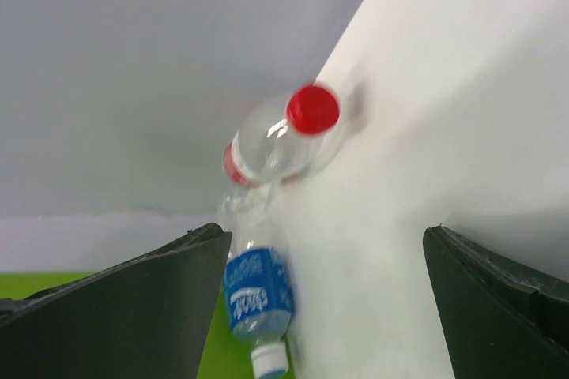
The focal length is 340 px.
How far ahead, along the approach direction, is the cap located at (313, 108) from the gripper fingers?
About 0.093 meters
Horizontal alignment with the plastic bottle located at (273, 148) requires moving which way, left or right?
Left
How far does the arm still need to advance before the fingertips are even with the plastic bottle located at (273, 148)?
About 0.121 meters
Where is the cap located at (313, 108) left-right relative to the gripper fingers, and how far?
Left 0.009 meters
